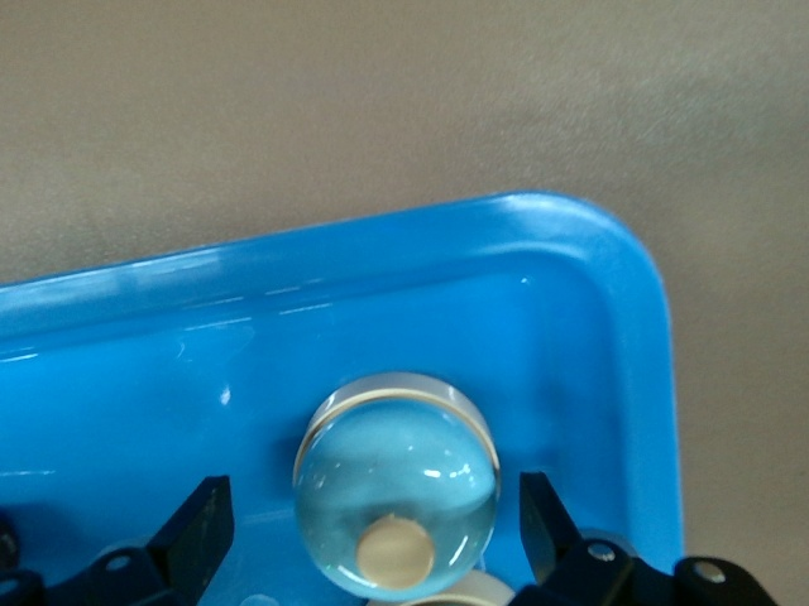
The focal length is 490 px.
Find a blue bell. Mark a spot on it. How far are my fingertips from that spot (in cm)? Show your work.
Where the fingertips would meet: pixel (375, 482), depth ≈ 16.4 cm
Blue bell: pixel (398, 480), depth ≈ 12.5 cm
Forward = object depth - fingertip depth = 12.5 - 16.4 = -3.9 cm
Right of the fingertips ≈ 0.9 cm
Down from the fingertips ≈ -1.5 cm
Total distance = sqrt(forward^2 + right^2 + down^2) = sqrt((-3.9)^2 + 0.9^2 + (-1.5)^2) = 4.3 cm
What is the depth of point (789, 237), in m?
0.146
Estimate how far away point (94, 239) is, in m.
0.149
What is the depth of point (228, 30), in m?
0.136
